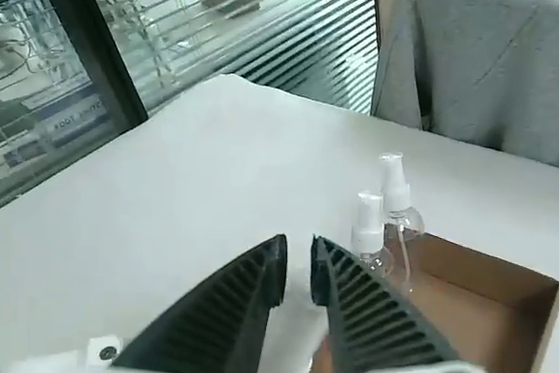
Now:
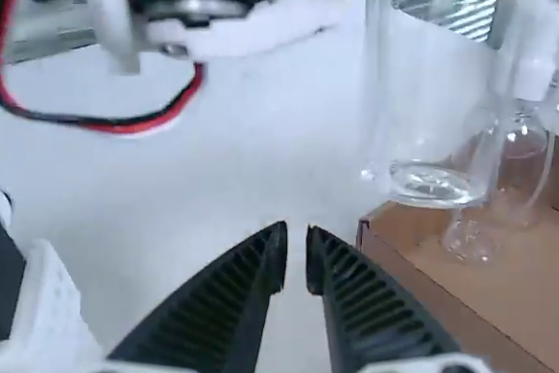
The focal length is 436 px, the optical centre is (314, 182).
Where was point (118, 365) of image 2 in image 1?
on the gripper
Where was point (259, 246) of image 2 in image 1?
on the gripper
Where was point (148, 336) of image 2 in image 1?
on the gripper
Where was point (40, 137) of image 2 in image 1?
out of view
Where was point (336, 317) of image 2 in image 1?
on the gripper
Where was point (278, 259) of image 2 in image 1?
on the gripper
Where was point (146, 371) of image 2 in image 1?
on the gripper
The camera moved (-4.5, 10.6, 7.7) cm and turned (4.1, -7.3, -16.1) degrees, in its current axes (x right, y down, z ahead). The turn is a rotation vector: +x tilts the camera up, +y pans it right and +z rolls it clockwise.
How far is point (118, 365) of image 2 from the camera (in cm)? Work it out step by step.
Same point in image 1: it moves with the camera, so can't triangulate
Depth ≈ 7.6 cm
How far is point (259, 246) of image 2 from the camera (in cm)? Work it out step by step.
Same point in image 1: it moves with the camera, so can't triangulate
Depth ≈ 12.7 cm
